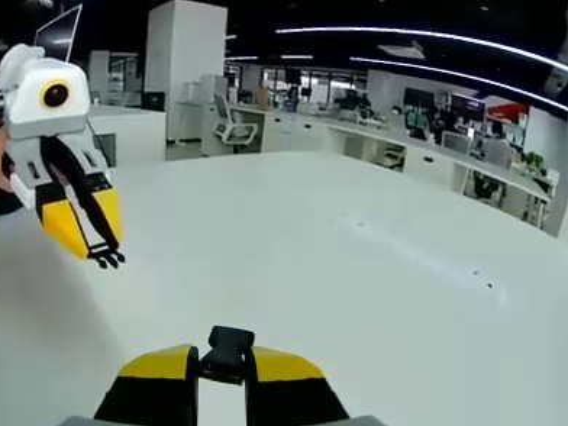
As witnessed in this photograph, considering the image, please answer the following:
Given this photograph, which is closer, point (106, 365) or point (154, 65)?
point (106, 365)

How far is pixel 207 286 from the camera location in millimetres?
278

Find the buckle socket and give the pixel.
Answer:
[226, 351]

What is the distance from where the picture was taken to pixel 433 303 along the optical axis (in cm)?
29.9

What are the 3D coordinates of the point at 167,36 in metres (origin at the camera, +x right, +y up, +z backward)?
(-1.704, 2.826, -4.009)

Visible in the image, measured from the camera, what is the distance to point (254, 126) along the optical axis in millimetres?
3333

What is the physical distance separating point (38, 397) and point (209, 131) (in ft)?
12.70

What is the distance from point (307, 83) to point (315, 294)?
5.16m

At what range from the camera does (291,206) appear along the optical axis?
0.51 meters

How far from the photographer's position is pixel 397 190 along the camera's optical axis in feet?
2.40

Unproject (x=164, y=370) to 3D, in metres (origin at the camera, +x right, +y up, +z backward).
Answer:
(-0.035, -0.050, -0.081)

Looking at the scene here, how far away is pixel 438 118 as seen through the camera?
171.96 inches

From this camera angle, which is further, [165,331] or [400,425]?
[165,331]

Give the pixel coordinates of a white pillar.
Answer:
(193, 67)

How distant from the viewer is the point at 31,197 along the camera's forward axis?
6.56 inches

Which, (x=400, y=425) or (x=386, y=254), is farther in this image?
(x=386, y=254)

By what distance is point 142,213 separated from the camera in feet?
1.33

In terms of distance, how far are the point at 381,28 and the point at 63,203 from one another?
5267 millimetres

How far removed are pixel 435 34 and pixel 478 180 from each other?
2.30 meters
